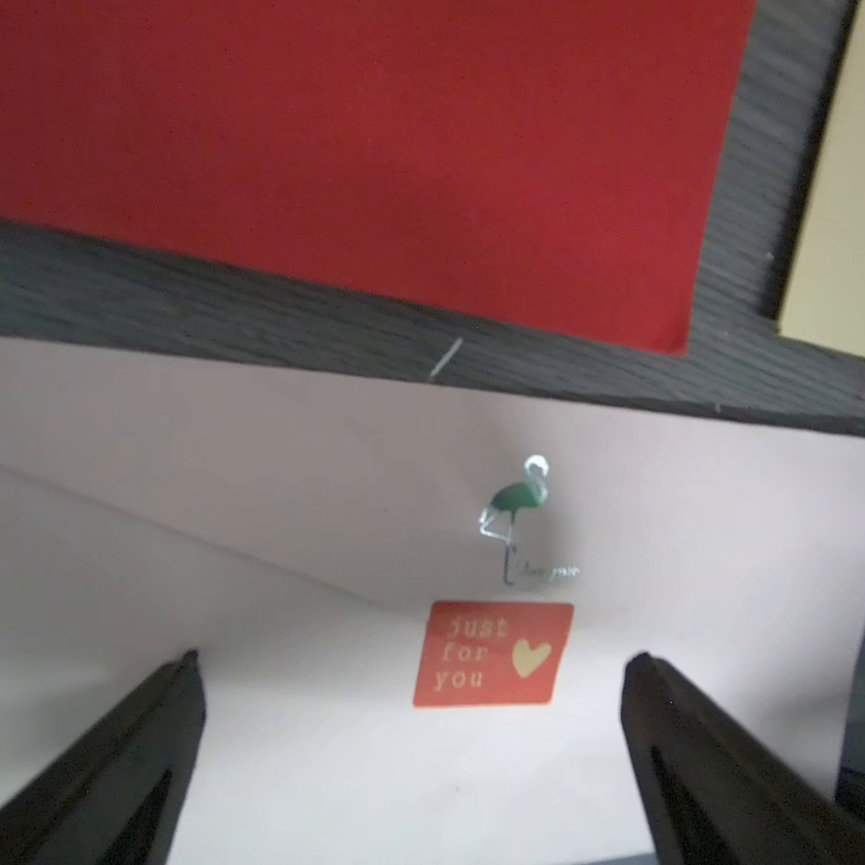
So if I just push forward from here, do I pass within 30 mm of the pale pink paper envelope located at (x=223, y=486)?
no
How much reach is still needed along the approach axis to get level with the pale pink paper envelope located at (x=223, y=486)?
0.9 cm
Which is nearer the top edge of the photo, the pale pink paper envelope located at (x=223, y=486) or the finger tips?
the pale pink paper envelope located at (x=223, y=486)
